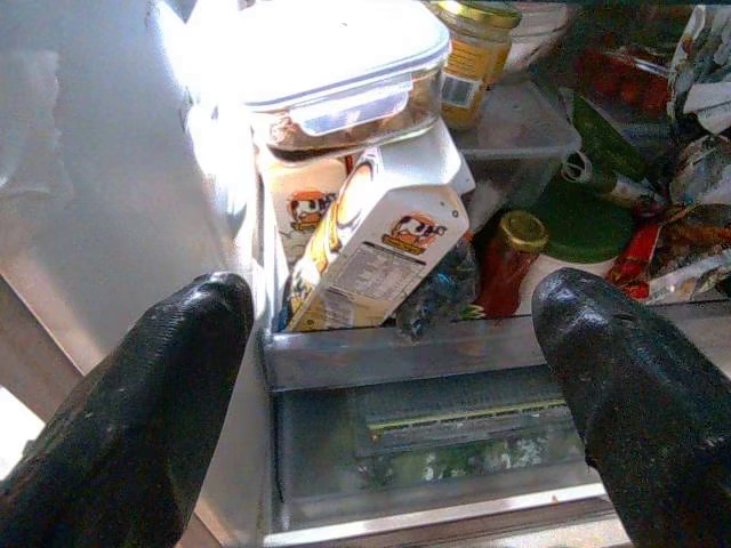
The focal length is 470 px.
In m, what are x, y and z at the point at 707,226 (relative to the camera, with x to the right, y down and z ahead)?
(0.286, -0.039, 0.388)

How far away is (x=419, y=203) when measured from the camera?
0.971 feet

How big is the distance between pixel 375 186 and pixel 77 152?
19.9 centimetres

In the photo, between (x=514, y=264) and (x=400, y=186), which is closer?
(x=400, y=186)

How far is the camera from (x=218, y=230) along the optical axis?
0.849ft

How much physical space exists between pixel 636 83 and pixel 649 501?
447 mm

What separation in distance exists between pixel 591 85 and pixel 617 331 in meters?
0.45

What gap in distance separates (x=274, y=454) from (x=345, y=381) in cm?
9.1

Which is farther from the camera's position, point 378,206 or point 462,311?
point 462,311

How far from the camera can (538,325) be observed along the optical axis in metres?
0.10

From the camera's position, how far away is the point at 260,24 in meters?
0.25

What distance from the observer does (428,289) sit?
365 millimetres

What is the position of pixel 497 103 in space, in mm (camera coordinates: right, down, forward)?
(108, -140, 383)

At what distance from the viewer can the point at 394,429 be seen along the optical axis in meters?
0.45

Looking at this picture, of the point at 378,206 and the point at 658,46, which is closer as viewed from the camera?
the point at 378,206

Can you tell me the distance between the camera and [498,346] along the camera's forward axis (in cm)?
44.0

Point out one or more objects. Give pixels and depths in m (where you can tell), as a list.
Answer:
- carton [377, 246]: 0.320 m
- small gold-lidded jar [507, 257]: 0.366 m
- clear lidded container [342, 69]

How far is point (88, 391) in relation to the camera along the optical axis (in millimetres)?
62
